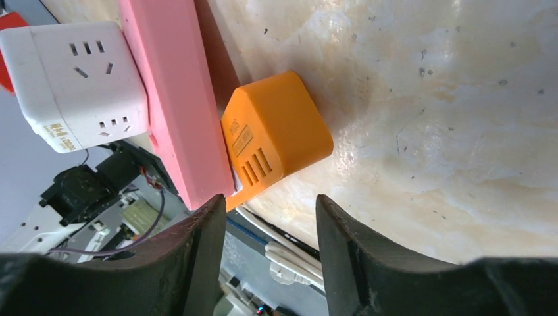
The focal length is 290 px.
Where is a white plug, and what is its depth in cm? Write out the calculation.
Location: (72, 70)
Opposite edges: (60, 24), (92, 145)
Size in the image = sqrt((92 - 60)^2 + (145 - 24)^2) = 125 px
Actual size: about 7.0 cm
Distance = focal length * actual size / size in the image = 290 * 7.0 / 125 = 16.2 cm
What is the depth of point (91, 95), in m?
0.150
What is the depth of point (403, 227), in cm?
17.8
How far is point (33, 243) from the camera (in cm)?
44.9
